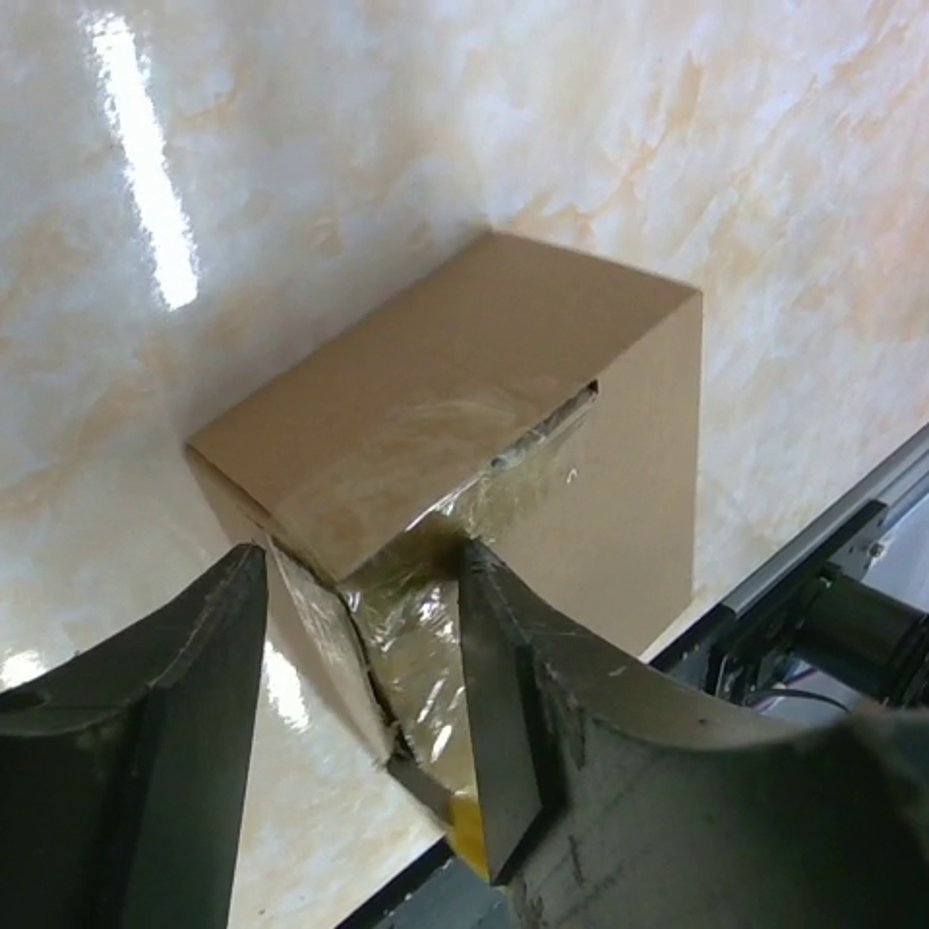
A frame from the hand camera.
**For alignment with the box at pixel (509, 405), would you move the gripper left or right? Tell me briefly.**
Confirmed: right.

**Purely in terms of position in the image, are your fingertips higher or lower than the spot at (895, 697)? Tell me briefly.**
The fingertips are higher in the image.

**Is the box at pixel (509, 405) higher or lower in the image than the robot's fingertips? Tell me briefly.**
In the image, the box at pixel (509, 405) appears higher than the robot's fingertips.

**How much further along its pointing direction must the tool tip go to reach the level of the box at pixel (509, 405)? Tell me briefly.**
2.4 cm ahead.

